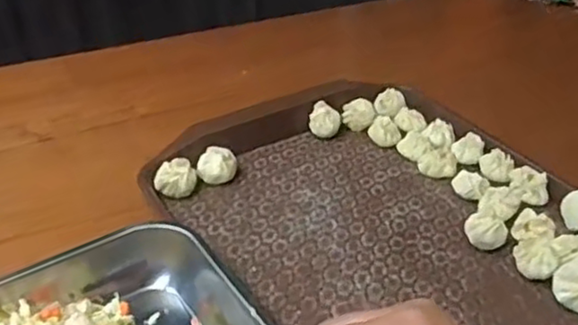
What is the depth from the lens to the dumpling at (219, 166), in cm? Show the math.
Opposite edges: (196, 166), (238, 166)
Real size across the view ~ 3.6 cm
Size in the image = 238 - 196 = 42 px
Focal length ~ 630 px
Distance from the camera = focal length * real size / size in the image = 630 * 3.6 / 42 = 54.0 cm
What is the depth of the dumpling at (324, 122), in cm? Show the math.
Opposite edges: (323, 100), (323, 139)
Real size across the view ~ 3.7 cm
Size in the image = 139 - 100 = 39 px
Distance from the camera = focal length * real size / size in the image = 630 * 3.7 / 39 = 59.8 cm
